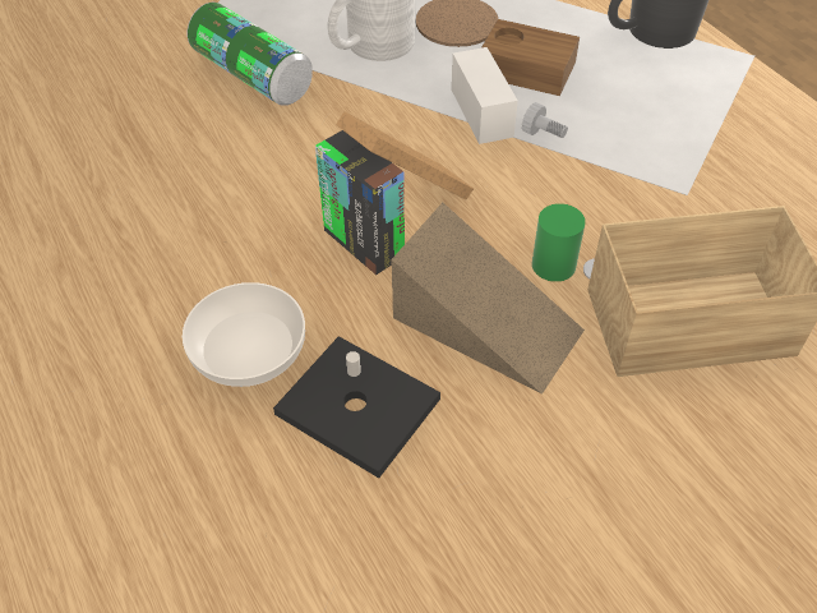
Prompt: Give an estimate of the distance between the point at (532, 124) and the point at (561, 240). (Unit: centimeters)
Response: 17.9

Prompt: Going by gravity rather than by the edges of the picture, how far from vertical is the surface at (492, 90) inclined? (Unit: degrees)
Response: 90

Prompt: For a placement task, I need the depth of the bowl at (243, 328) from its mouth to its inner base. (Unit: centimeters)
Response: 2.1

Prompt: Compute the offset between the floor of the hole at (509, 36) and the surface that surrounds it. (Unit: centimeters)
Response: 0.8

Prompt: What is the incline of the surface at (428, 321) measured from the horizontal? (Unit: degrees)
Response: 90

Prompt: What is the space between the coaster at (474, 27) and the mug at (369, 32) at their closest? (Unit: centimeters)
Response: 0.8

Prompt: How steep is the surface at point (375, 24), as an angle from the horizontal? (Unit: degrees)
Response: 90

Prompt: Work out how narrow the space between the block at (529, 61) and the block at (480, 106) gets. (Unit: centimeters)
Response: 0.8

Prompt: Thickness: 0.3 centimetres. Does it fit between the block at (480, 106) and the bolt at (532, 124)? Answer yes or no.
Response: Yes.

